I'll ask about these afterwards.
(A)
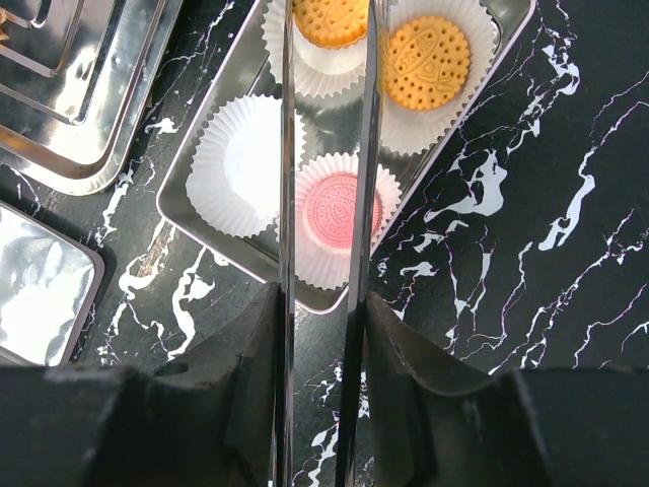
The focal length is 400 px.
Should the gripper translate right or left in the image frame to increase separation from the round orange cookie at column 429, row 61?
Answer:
Left.
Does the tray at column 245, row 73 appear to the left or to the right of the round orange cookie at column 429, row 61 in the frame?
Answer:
Left.
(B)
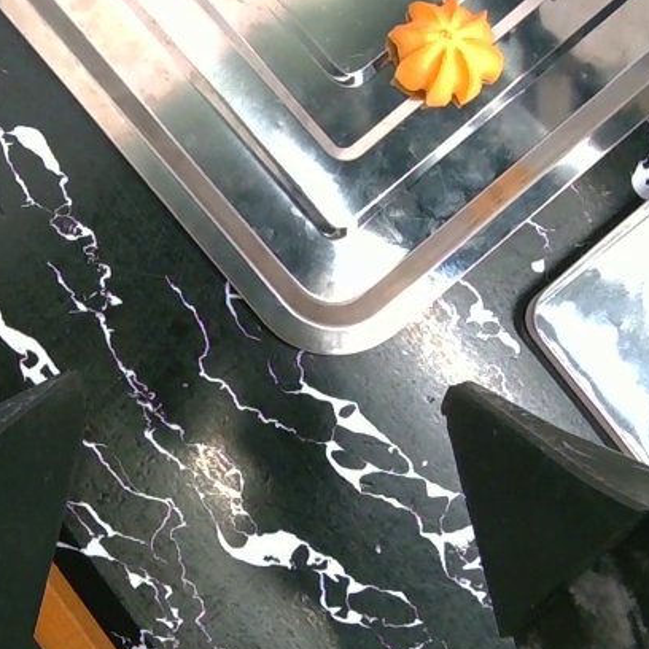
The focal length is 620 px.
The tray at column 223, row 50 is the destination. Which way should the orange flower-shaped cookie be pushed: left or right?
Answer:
Left.
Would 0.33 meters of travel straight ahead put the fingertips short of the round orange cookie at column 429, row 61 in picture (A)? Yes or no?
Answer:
No.
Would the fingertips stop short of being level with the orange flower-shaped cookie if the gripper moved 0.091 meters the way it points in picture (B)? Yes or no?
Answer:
Yes.
